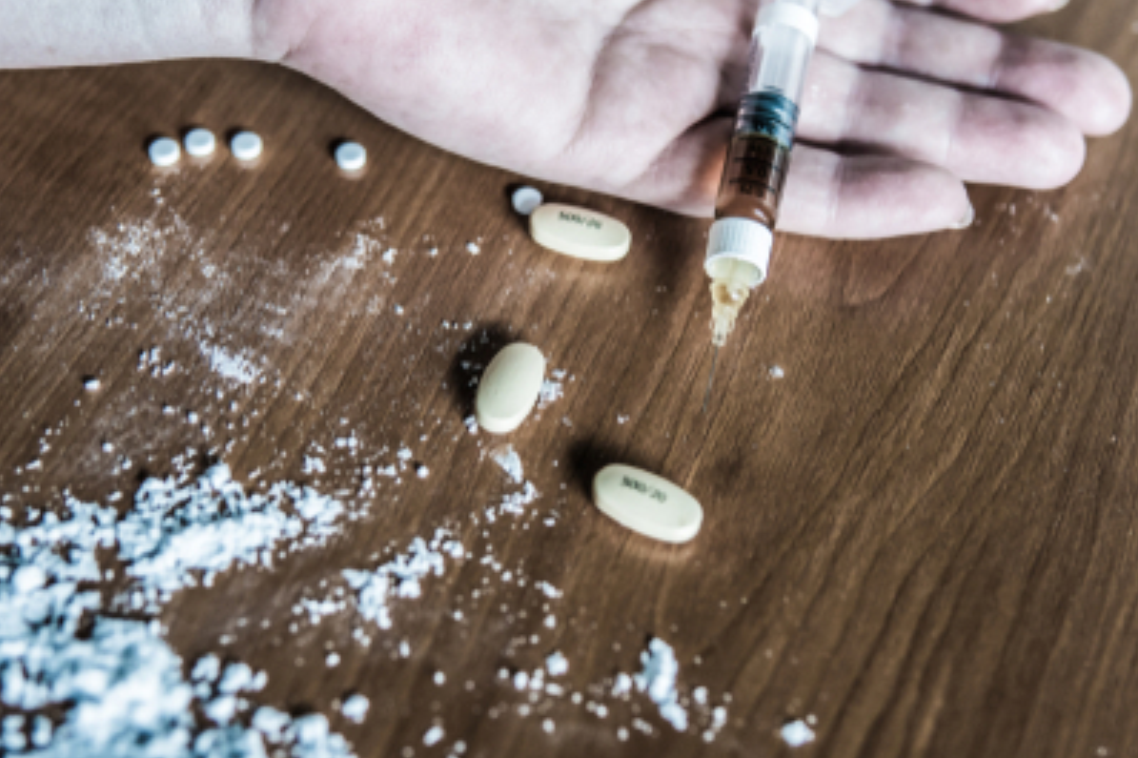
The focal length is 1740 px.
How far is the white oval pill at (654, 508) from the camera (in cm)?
32.3
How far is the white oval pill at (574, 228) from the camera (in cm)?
35.4
